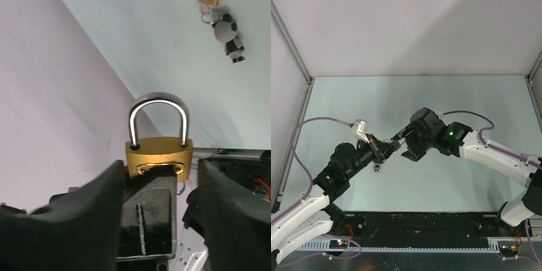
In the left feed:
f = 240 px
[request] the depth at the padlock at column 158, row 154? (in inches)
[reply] 5.2 inches
